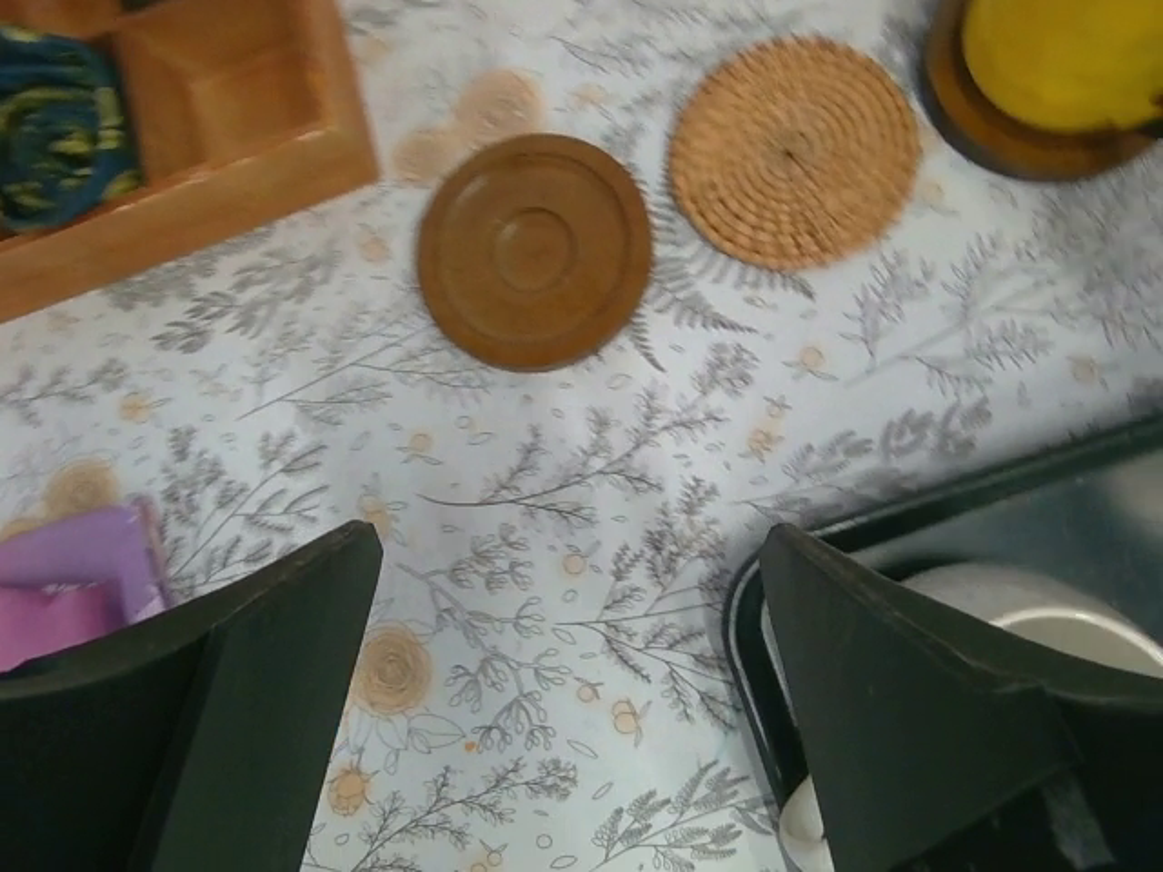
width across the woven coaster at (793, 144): 4.2 inches
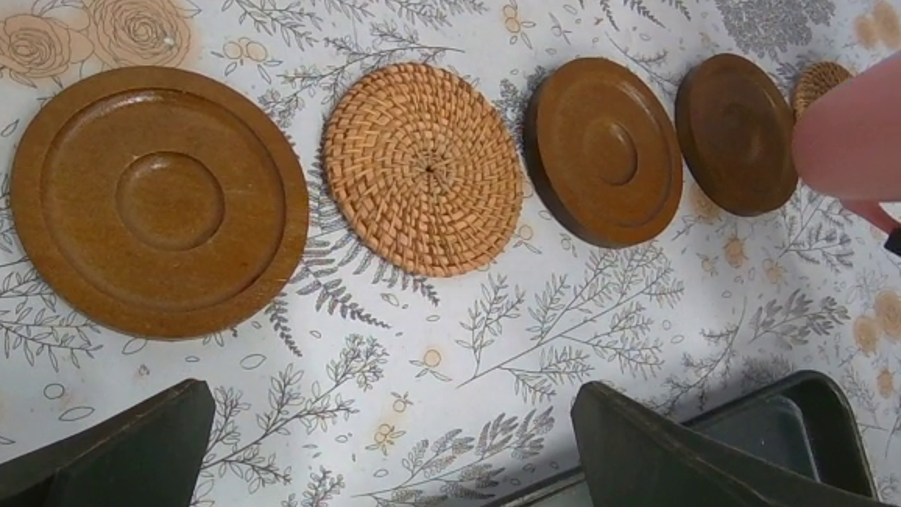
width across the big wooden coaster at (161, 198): 4.2 inches
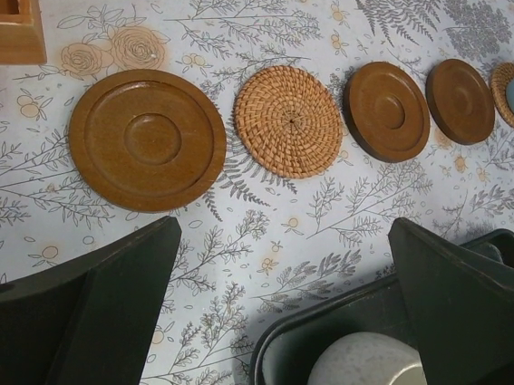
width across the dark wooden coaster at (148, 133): 4.2 inches
